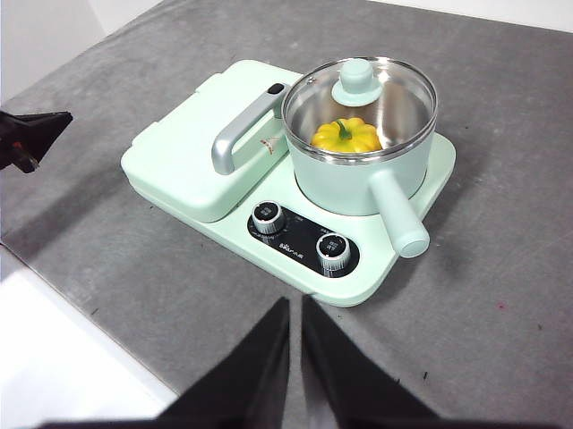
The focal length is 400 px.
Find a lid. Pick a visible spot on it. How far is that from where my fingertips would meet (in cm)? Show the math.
Where the fingertips would meet: pixel (297, 310), depth ≈ 12.3 cm
Lid: pixel (382, 91), depth ≈ 42.0 cm
Forward = object depth - fingertip depth = 42.0 - 12.3 = 29.7 cm
Right of the fingertips ≈ 9.1 cm
Down from the fingertips ≈ -15.6 cm
Straight-line distance = √(forward² + right² + down²) = √(29.7² + 9.1² + (-15.6)²) = 34.8 cm
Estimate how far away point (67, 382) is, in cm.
42.6
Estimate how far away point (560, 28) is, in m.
0.668
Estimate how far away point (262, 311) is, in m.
0.443
